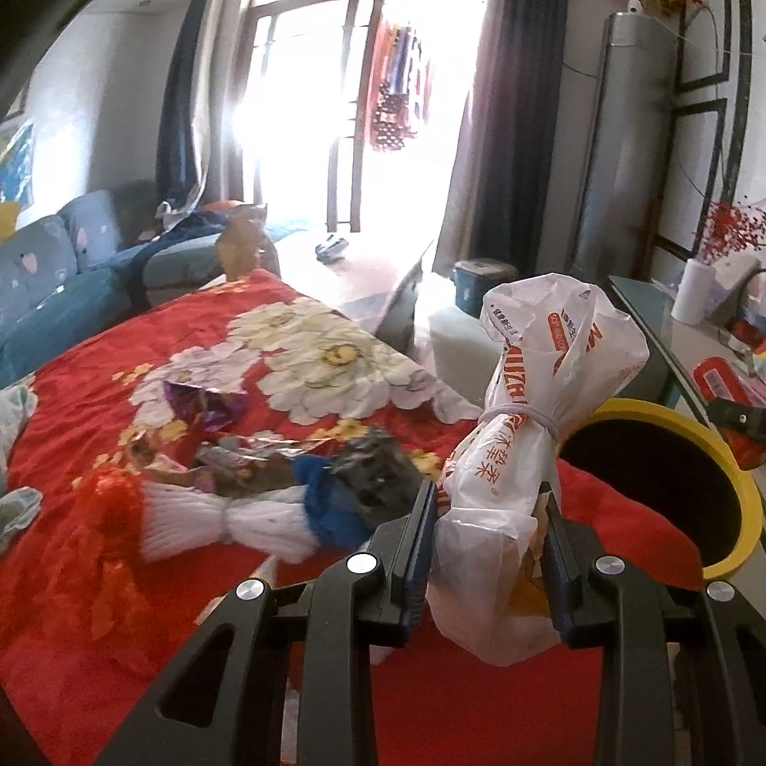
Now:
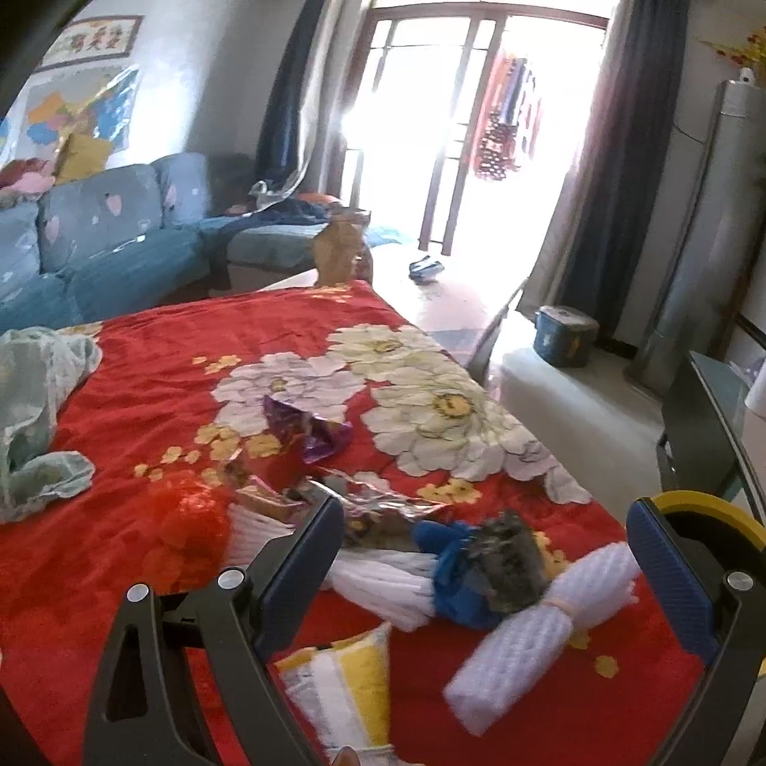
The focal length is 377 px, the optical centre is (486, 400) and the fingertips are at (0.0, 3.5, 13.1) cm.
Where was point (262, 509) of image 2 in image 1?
[169, 479]
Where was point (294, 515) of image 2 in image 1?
[197, 480]
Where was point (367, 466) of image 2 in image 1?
[263, 426]
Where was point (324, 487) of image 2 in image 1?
[218, 447]
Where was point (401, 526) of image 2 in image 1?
[286, 467]
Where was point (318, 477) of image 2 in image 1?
[214, 441]
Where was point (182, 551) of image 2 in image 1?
[101, 527]
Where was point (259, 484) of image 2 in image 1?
[164, 460]
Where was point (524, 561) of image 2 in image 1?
[395, 474]
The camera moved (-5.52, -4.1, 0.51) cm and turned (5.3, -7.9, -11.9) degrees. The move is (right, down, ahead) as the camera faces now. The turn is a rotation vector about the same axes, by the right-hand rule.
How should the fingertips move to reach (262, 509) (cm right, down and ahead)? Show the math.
In image 1: (169, 479)
Lens distortion: too large to triangulate
Estimated depth ≈ 20.6 cm
Right of the camera ≈ -14.5 cm
Down from the camera ≈ 7.1 cm
From the fingertips = (right, down, depth) − fingertips = (-14.5, 7.1, 20.6) − (0.0, 3.5, 13.1) = (-14.5, 3.6, 7.5) cm
Would closing now pinch that exact spot? no
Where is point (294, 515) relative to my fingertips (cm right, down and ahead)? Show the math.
In image 1: (197, 480)
Lens distortion: too large to triangulate
Estimated depth ≈ 21.5 cm
Right of the camera ≈ -12.6 cm
Down from the camera ≈ 7.6 cm
From the fingertips = (right, down, depth) − fingertips = (-12.6, 7.6, 21.5) − (0.0, 3.5, 13.1) = (-12.6, 4.1, 8.4) cm
Would closing now pinch that exact spot? no
